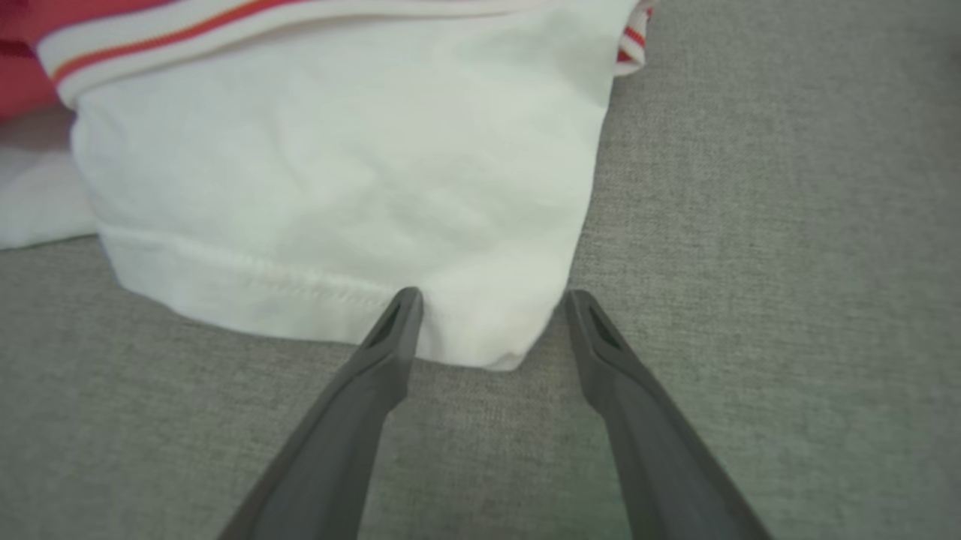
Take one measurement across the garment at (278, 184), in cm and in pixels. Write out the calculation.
True size ~ 12.4 cm
Edge pixels: (85, 184), (590, 184)
Apparent size = 590 - 85 = 505 px
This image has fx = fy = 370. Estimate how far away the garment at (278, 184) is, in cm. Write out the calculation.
Distance from the camera = focal length * true size / apparent size = 370 * 12.4 / 505 = 9.1 cm
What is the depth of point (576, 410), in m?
0.091
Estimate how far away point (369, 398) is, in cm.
7.2
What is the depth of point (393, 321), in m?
0.091
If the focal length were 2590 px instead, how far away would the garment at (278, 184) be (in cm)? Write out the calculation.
Distance from the camera = focal length * true size / apparent size = 2590 * 12.4 / 505 = 63.6 cm
